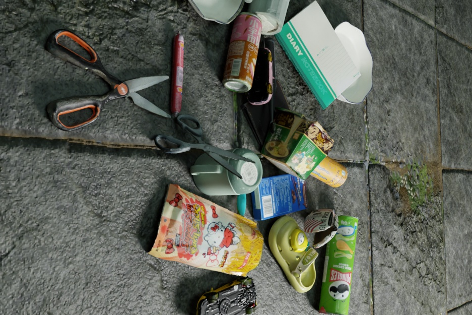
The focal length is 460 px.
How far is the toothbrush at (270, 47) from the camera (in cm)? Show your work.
Edges: (267, 37), (270, 130)
Physical size parallel to the image plane ≈ 19.1 cm
Size in pixels = √((270 - 267)² + (130 - 37)²) = 93 px
Depth = focal length × physical size / size in pixels = 460 × 19.1 / 93 = 94.5 cm
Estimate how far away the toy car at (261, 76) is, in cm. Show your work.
Edges: (269, 49), (254, 105)
Physical size parallel to the image plane ≈ 11.7 cm
Size in pixels = √((269 - 254)² + (105 - 49)²) = 58 px
Depth = focal length × physical size / size in pixels = 460 × 11.7 / 58 = 92.8 cm
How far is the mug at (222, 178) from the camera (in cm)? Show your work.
Edges: (192, 178), (262, 168)
Physical size parallel to the image plane ≈ 12.6 cm
Size in pixels = √((262 - 192)² + (178 - 168)²) = 71 px
Depth = focal length × physical size / size in pixels = 460 × 12.6 / 71 = 81.6 cm
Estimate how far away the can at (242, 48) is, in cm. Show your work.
Edges: (250, 14), (235, 92)
Physical size parallel to the image plane ≈ 15.6 cm
Size in pixels = √((250 - 235)² + (92 - 14)²) = 79 px
Depth = focal length × physical size / size in pixels = 460 × 15.6 / 79 = 90.8 cm
